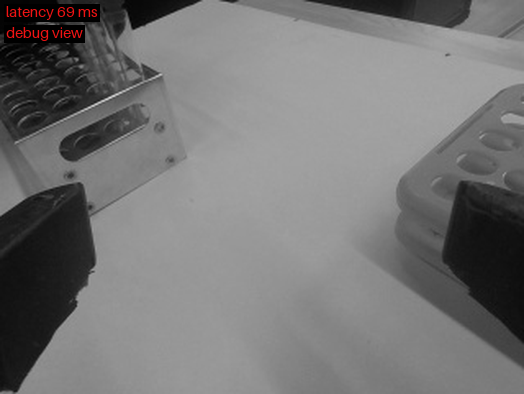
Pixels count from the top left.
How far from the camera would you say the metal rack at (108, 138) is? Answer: 0.237 m
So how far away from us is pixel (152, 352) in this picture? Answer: 0.179 m
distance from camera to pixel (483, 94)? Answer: 0.301 m
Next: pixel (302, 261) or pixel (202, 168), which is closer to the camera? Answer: pixel (302, 261)
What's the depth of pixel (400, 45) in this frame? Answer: 0.381 m
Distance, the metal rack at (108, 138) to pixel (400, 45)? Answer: 0.312 m
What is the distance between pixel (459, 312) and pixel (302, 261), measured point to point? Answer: 0.081 m
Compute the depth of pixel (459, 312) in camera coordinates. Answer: 0.178 m
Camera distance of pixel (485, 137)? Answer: 0.194 m
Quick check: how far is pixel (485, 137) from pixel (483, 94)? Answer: 0.136 m
